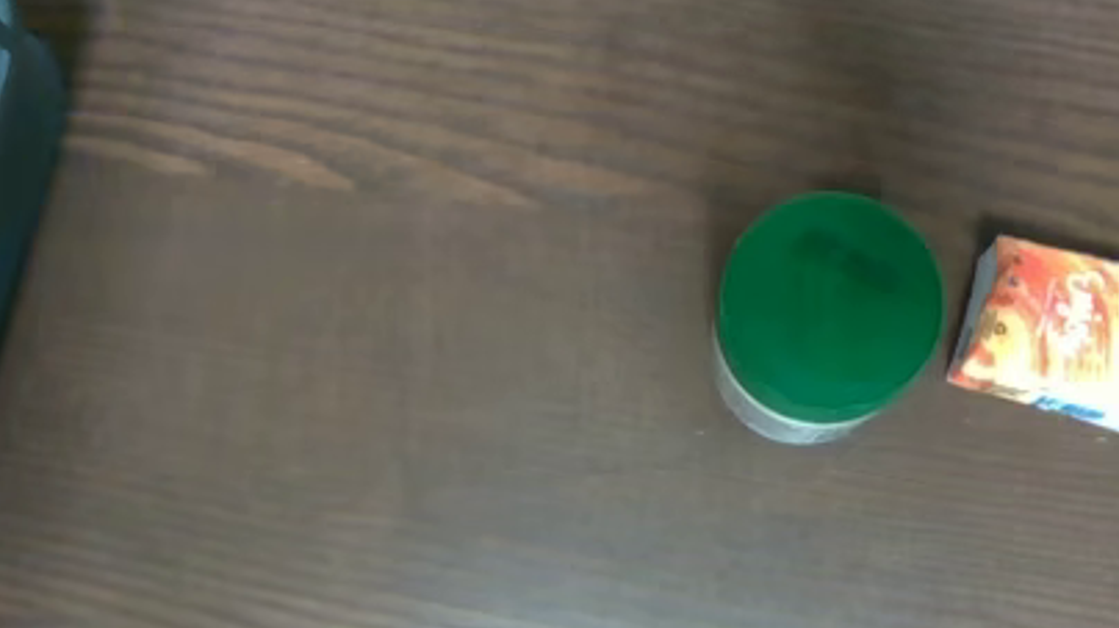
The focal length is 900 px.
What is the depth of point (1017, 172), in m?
0.349
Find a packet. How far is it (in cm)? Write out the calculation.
Location: (1067, 344)
Opposite edges: (1054, 411), (1095, 259)
Size in the image = sqrt((1095 - 1054)^2 + (411 - 259)^2) = 157 px
Actual size: about 5.5 cm
Depth = focal length * actual size / size in the image = 900 * 5.5 / 157 = 31.5 cm
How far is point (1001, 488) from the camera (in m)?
0.336
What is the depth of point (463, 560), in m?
0.338
